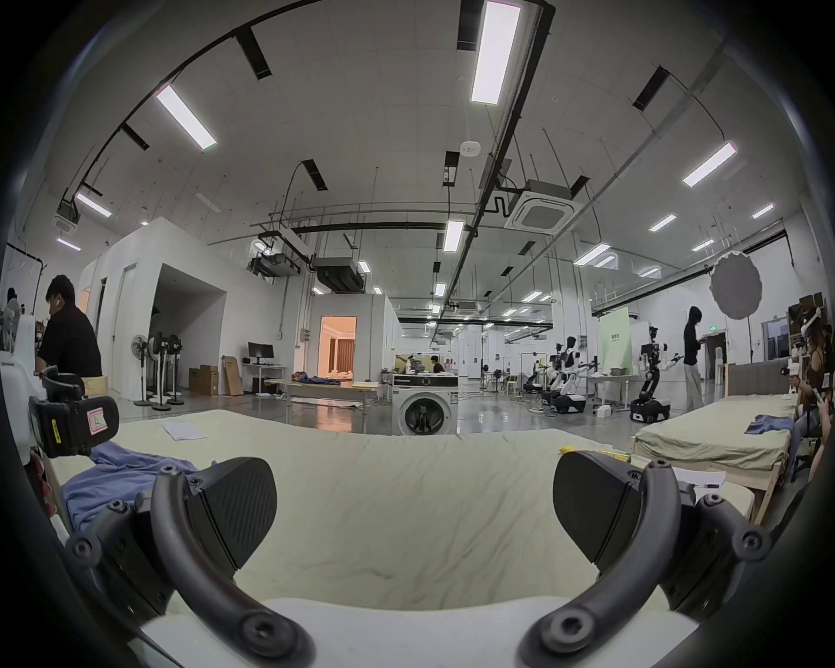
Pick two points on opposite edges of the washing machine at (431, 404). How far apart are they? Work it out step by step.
True size ≈ 58.3 cm
Endpoints: (392, 404), (457, 404)
Apparent size = 457 − 392 = 65 px
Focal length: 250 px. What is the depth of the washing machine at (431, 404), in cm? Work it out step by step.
Depth = focal length × true size / apparent size = 250 × 58.3 / 65 = 224.2 cm
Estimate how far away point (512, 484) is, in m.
0.591
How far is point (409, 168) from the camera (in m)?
4.891
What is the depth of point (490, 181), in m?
3.171
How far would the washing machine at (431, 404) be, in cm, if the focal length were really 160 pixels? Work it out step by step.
Depth = focal length × true size / apparent size = 160 × 58.3 / 65 = 143.5 cm
